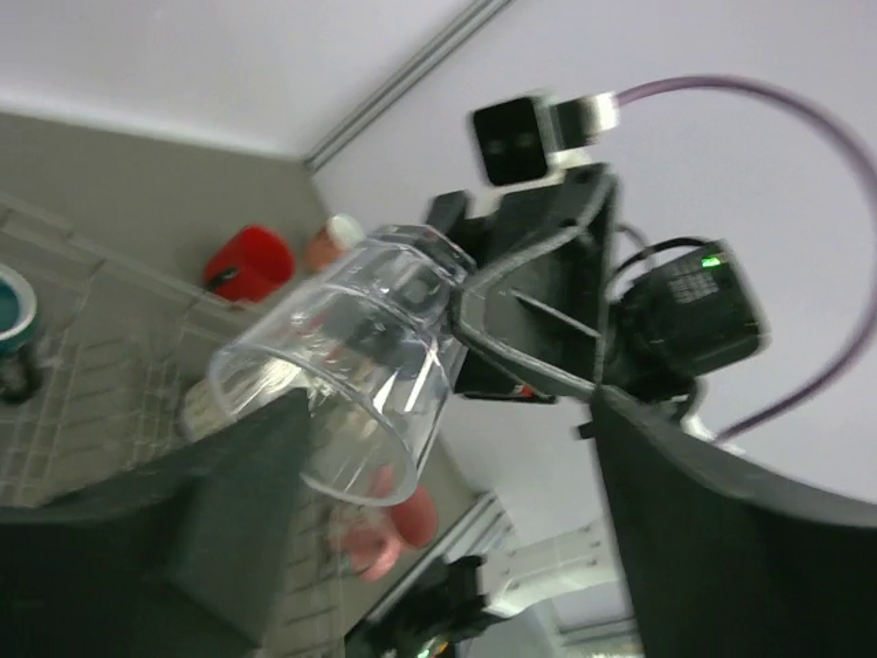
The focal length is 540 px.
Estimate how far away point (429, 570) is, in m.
0.79
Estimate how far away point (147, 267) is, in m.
0.63
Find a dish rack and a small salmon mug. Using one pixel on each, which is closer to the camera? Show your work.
Dish rack: pixel (132, 335), depth ≈ 58.9 cm
Small salmon mug: pixel (343, 232), depth ≈ 85.7 cm
Comparison: 58.9 < 85.7
Closer: dish rack
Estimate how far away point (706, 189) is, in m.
0.77
